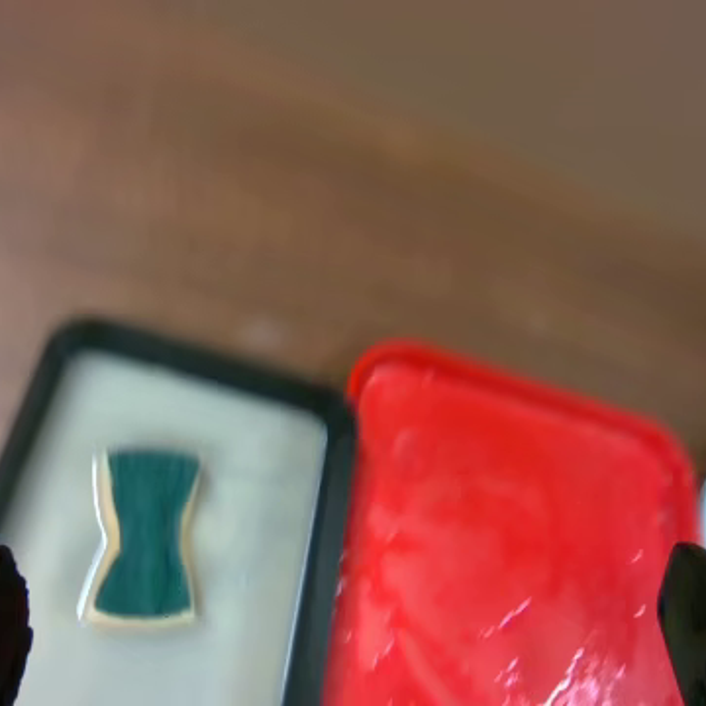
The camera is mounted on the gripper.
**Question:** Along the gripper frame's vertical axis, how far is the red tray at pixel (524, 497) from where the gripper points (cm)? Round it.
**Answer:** 22 cm down

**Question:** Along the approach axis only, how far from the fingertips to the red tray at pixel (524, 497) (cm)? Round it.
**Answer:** 29 cm

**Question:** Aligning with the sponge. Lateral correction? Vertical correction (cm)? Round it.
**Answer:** 10 cm to the left, then 17 cm down

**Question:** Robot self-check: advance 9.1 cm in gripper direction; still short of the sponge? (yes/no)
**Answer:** yes

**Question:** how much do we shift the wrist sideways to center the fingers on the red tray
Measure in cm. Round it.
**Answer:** 13 cm to the right

